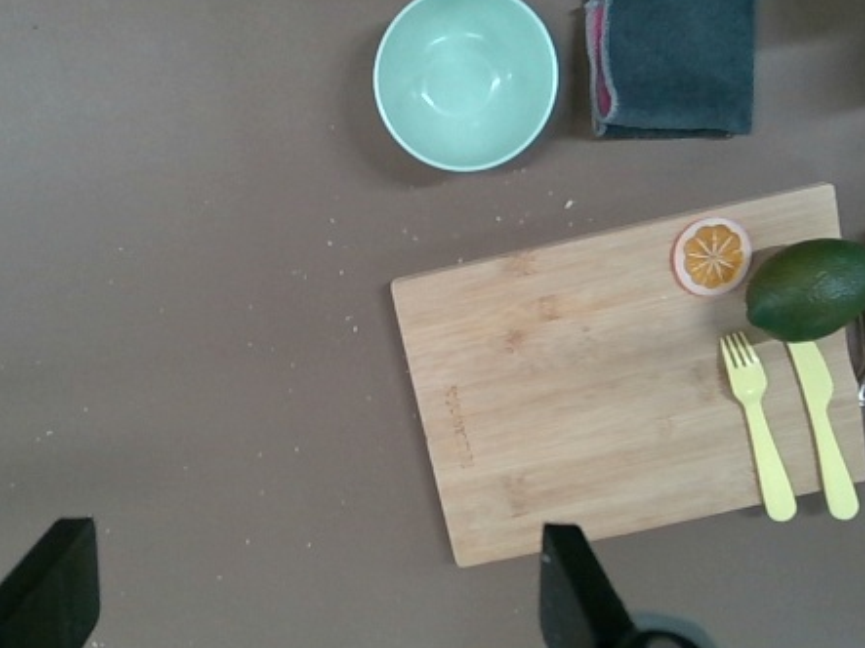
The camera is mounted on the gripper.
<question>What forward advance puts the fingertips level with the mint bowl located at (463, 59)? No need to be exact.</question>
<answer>around 38cm</answer>
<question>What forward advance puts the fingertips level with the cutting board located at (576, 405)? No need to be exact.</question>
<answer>around 40cm</answer>
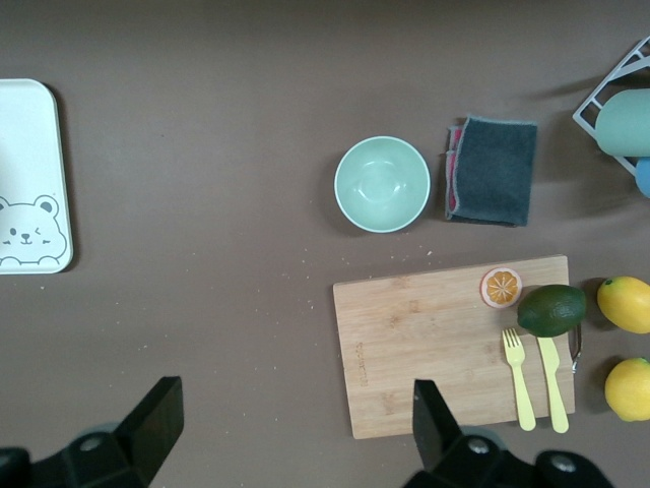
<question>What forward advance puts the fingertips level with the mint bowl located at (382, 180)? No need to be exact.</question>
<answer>around 38cm</answer>
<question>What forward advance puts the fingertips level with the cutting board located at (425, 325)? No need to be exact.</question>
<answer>around 38cm</answer>
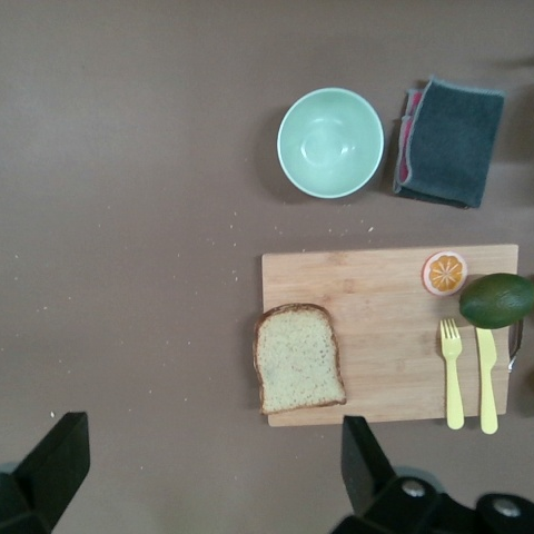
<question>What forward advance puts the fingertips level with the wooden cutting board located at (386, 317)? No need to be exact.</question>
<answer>around 39cm</answer>
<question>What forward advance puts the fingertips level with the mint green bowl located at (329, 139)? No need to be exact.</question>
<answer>around 37cm</answer>
